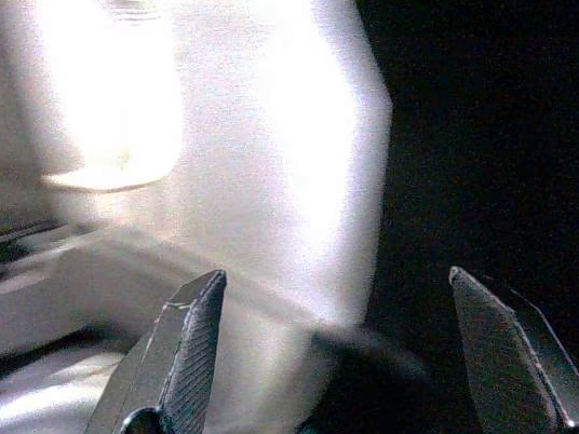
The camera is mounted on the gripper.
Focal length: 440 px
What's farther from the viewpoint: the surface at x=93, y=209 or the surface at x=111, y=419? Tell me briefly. The surface at x=93, y=209 is farther.
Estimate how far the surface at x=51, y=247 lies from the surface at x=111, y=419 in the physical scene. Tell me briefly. Estimated: 41cm.
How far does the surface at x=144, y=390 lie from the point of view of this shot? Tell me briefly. Roughly 7cm.
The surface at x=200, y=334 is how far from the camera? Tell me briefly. About 9cm from the camera.
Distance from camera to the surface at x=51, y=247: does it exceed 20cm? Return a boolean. True
